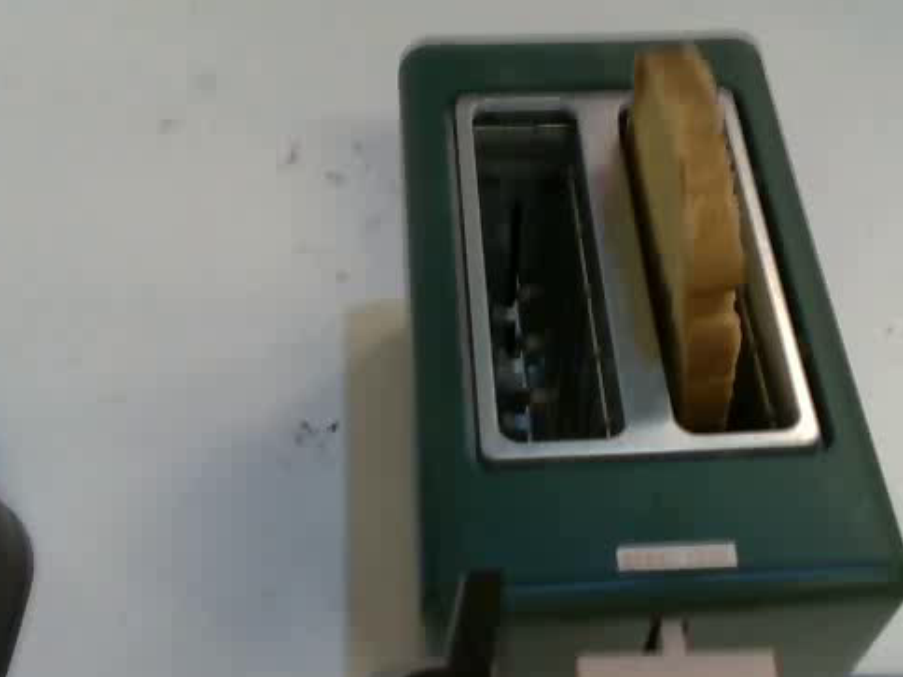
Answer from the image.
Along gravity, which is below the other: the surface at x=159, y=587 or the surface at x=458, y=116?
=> the surface at x=159, y=587
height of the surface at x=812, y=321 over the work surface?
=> 16.1 centimeters
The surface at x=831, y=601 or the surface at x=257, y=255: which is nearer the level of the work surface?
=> the surface at x=257, y=255
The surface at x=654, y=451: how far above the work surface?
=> 16.3 centimeters
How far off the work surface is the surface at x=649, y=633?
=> 14.3 centimeters
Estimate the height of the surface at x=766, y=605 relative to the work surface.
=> 15.4 centimeters
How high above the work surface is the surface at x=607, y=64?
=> 16.4 centimeters
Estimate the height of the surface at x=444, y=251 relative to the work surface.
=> 15.7 centimeters
